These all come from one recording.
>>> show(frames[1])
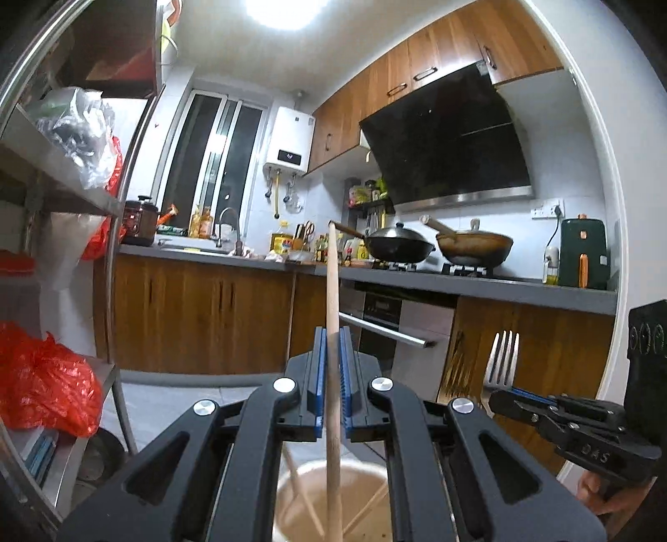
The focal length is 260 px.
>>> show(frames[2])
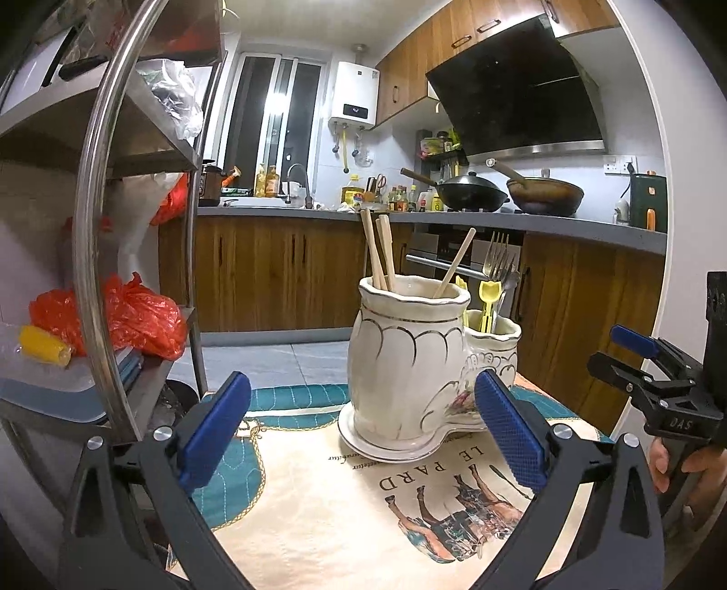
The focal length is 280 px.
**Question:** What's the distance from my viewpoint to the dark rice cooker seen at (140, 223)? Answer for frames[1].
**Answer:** Looks like 115.3 cm.

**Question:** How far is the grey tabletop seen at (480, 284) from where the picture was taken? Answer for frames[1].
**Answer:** The depth is 53.7 cm.

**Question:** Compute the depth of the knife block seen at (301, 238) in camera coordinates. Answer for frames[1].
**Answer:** 196.7 cm, roughly.

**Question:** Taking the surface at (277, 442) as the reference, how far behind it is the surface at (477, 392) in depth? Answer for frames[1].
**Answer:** I'd say 46.0 cm.

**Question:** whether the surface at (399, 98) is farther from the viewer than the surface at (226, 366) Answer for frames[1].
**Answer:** no

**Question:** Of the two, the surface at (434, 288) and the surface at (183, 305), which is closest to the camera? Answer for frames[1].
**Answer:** The surface at (434, 288) is closest.

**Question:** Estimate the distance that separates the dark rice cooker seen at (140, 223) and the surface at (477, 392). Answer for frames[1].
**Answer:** That's roughly 169.2 cm.

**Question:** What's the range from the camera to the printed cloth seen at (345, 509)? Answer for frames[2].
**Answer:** It's about 16.3 cm away.

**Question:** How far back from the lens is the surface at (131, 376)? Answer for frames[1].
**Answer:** Around 105.1 cm.

